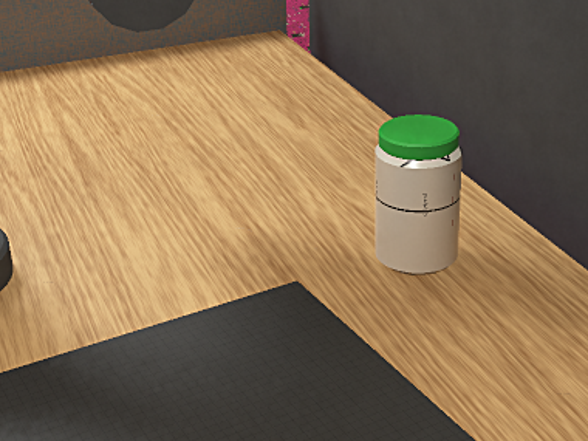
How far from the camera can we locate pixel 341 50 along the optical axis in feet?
5.096

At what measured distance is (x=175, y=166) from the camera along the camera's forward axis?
1.198 m

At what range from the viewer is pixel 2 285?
3.174 ft

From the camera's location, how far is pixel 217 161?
1.205 metres

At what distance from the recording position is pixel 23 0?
146.3 centimetres

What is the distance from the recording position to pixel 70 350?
887 millimetres
